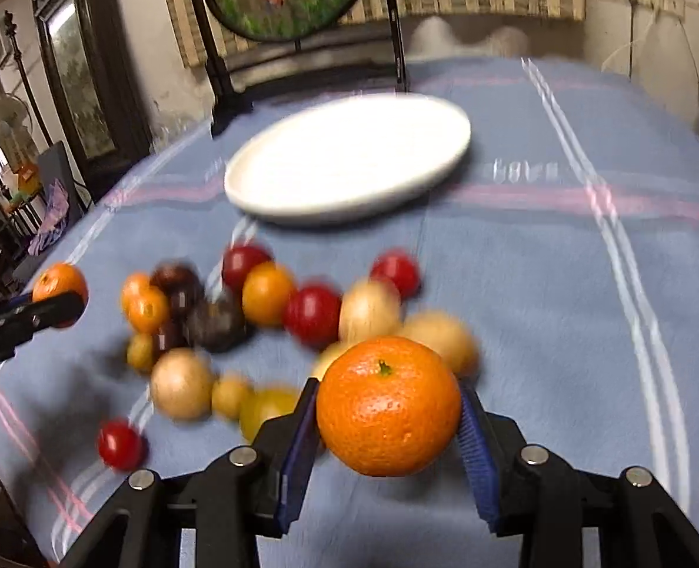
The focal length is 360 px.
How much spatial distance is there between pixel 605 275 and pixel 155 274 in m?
0.326

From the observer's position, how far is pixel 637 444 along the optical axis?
0.118 metres

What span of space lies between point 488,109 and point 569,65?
0.323 metres

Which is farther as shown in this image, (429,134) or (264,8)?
(264,8)

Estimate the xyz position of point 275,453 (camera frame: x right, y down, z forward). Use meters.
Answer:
(-0.018, 0.040, 0.078)

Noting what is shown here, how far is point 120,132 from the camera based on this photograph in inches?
52.11

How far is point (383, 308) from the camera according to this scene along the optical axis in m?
0.181

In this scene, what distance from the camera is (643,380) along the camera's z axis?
0.139 m

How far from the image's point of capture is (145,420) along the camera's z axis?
20.1 cm

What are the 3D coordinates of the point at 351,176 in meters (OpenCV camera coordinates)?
(0.001, -0.105, 0.343)

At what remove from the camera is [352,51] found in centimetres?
107.1

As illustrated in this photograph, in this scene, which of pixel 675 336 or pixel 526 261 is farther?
pixel 526 261

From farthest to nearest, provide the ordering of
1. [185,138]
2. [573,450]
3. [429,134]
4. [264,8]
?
1. [185,138]
2. [264,8]
3. [429,134]
4. [573,450]

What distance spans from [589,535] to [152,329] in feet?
0.951

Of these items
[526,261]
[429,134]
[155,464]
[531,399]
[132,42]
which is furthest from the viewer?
[132,42]

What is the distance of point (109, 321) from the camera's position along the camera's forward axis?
0.937 feet

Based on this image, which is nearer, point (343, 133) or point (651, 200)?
point (651, 200)

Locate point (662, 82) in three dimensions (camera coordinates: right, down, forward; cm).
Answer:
(101.0, -69.8, 71.5)

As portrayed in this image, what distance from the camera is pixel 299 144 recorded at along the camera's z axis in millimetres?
422

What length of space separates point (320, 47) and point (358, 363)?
60.0 cm

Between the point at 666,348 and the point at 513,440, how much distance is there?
156mm

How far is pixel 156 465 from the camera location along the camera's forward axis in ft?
0.577

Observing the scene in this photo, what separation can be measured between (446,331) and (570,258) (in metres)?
0.119
